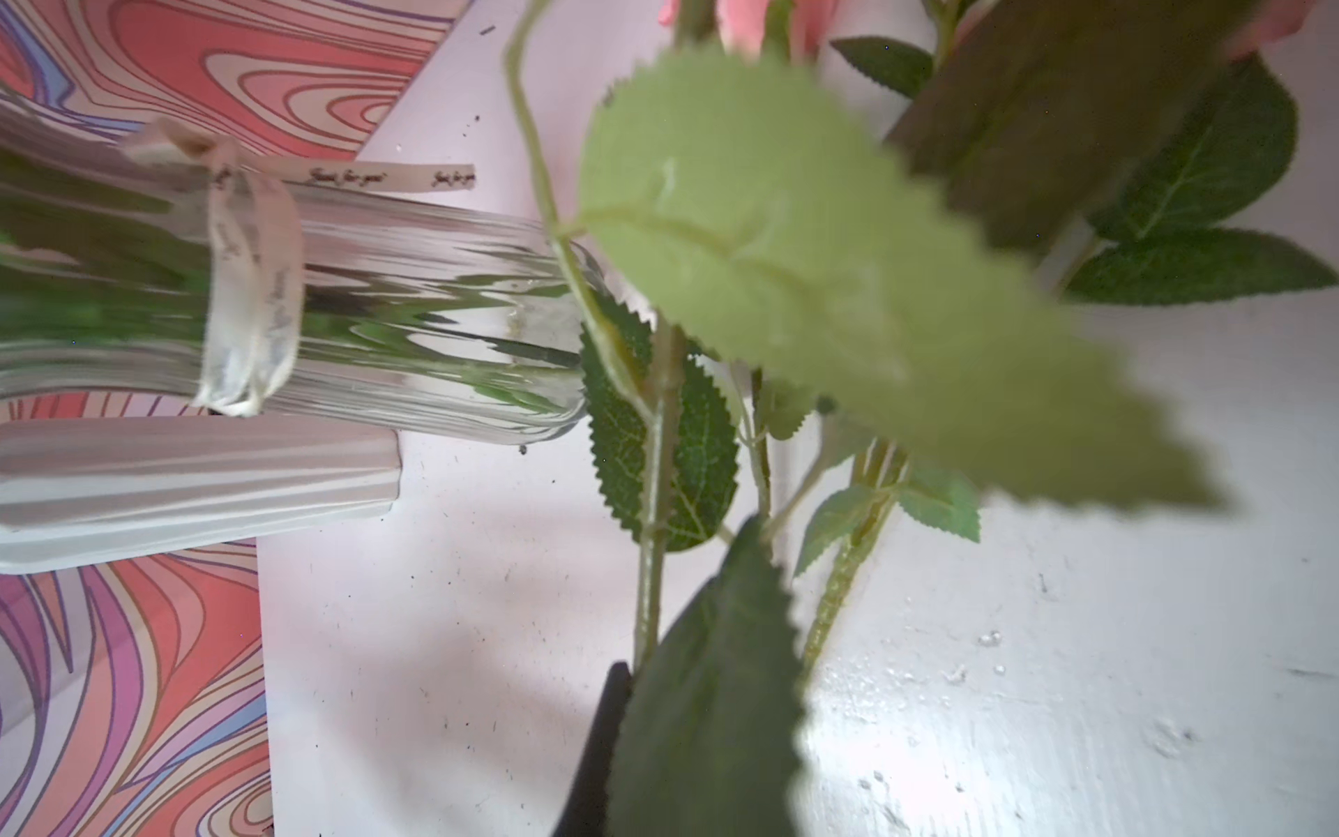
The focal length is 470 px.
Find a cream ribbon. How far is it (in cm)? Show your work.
Location: (253, 323)
Edge pixels: (259, 412), (297, 158)
Size in pixels = √((297 - 259)² + (412 - 158)²) = 257 px
Actual size ≈ 7.9 cm
Depth = focal length · actual size / size in pixels = 470 · 7.9 / 257 = 14.4 cm
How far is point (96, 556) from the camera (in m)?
0.277
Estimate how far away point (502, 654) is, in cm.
30.3
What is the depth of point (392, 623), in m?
0.402
